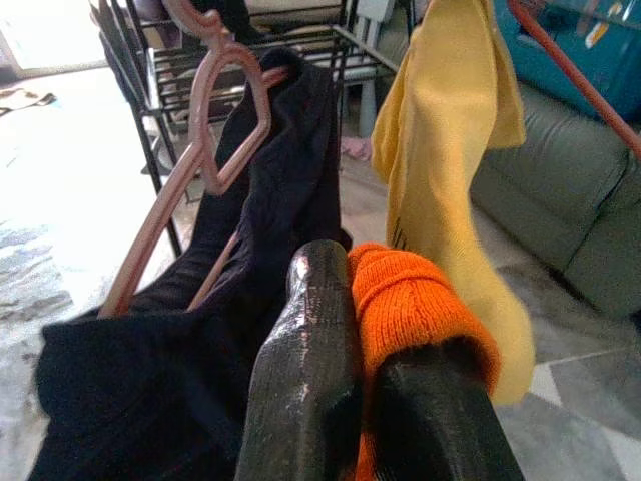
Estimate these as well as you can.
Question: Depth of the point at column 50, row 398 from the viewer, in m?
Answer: 0.146 meters

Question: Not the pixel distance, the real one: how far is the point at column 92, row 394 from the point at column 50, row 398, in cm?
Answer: 1.4 centimeters

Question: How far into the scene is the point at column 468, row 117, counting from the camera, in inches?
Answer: 8.9 inches

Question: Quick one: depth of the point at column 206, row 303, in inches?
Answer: 7.2 inches

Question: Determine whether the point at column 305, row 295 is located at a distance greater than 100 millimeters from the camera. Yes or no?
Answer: No

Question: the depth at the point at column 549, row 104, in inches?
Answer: 37.0 inches

